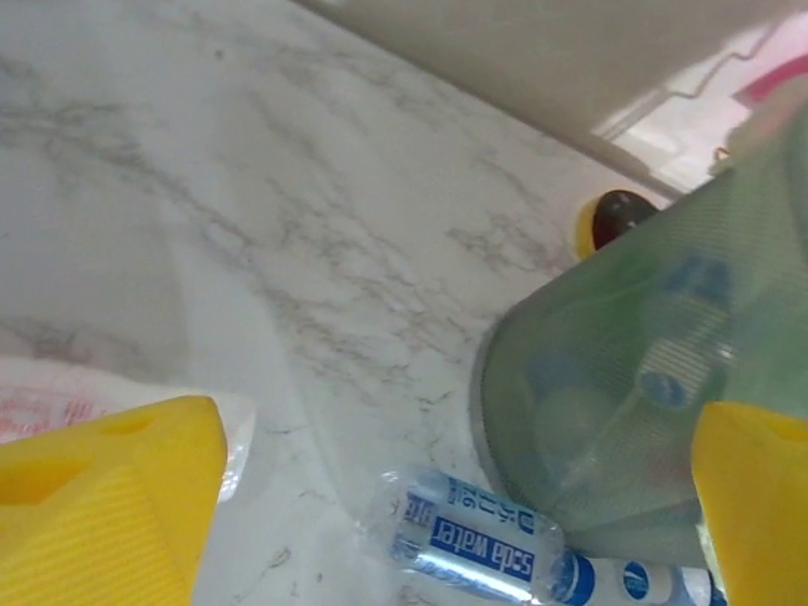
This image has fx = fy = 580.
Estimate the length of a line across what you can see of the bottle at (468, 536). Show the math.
Actual size ≈ 15.9 cm
Endpoints: (373, 502), (593, 582)
Size in pixels = sqrt((593 - 373)^2 + (582 - 502)^2) = 234 px
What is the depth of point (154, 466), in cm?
7.6
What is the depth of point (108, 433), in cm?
7.8
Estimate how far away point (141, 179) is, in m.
0.377
